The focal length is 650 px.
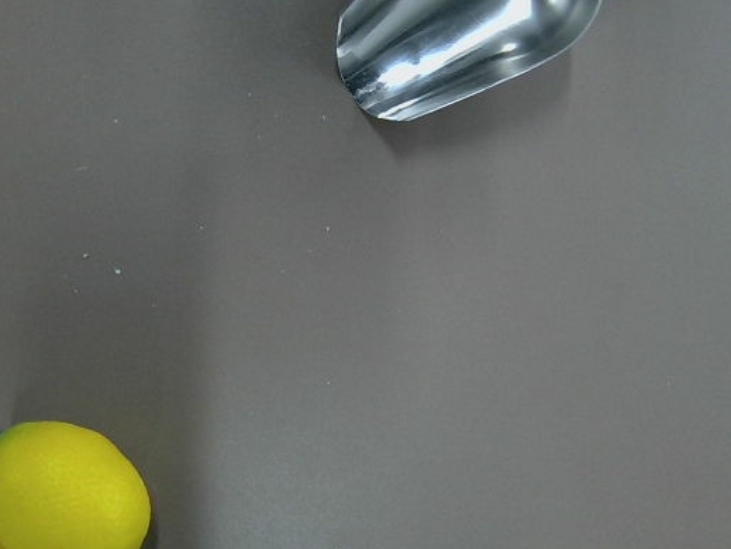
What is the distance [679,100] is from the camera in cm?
38.7

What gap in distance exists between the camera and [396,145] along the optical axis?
370mm

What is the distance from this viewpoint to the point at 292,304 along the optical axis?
0.365 m

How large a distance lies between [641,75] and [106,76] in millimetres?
306

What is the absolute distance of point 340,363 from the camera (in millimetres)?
368

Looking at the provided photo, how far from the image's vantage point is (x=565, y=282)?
0.381 meters

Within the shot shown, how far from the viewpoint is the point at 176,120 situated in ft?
1.172

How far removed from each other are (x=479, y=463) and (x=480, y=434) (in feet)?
0.055

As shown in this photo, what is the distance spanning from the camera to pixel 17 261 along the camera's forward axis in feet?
1.146

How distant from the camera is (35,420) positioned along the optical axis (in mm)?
351

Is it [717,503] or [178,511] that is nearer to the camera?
[178,511]

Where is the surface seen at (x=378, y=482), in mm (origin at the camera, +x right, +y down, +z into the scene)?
(7, 117, 371)

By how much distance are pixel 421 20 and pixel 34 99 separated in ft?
0.707

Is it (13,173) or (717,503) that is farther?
(717,503)

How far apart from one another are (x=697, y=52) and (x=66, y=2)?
36.3 centimetres

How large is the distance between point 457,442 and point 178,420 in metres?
0.157

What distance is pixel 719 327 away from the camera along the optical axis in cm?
39.1

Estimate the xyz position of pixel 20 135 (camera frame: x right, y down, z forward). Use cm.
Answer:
(-18.9, -7.6, 34.8)

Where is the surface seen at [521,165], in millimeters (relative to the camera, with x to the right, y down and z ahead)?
(90, -63, 378)

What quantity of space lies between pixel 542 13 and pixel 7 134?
0.297 meters

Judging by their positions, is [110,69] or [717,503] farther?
[717,503]
